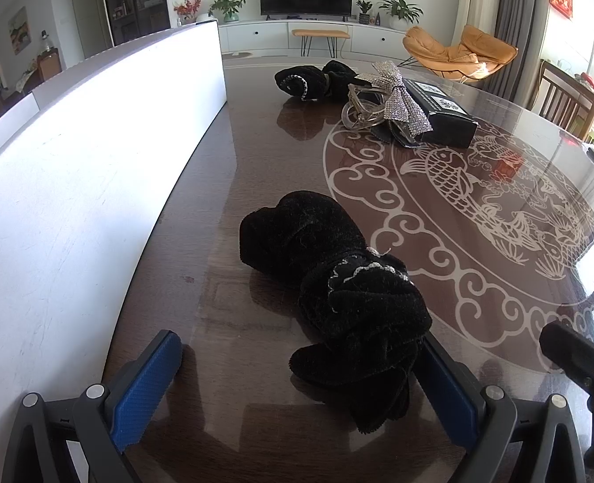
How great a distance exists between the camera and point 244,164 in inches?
7.59

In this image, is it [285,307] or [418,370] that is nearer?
[418,370]

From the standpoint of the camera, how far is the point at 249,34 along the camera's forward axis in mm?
2041

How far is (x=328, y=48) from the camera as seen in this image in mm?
2081

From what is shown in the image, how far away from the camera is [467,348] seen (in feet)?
0.349

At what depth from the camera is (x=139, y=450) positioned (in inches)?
3.03

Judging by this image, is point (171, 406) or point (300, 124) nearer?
point (171, 406)

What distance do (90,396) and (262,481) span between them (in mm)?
72

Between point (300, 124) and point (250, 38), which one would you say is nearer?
point (300, 124)

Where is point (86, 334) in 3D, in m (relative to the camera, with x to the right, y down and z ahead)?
(-0.096, 0.041, 0.090)

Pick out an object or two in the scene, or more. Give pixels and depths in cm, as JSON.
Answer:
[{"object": "glossy brown worktop", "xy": [497, 232], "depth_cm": 15.4}, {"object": "black velvet scrunchie", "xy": [335, 298], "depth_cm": 8.7}, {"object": "white panel", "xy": [78, 179], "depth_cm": 8.3}]

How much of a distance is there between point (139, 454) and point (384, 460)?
106mm

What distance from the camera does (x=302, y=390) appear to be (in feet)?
0.328

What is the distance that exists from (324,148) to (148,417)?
20.5 centimetres

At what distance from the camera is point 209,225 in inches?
6.13

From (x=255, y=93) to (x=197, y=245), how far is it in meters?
0.226

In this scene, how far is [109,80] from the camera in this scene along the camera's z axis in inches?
3.45

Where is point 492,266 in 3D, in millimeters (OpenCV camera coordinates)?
(122, 14, 136)
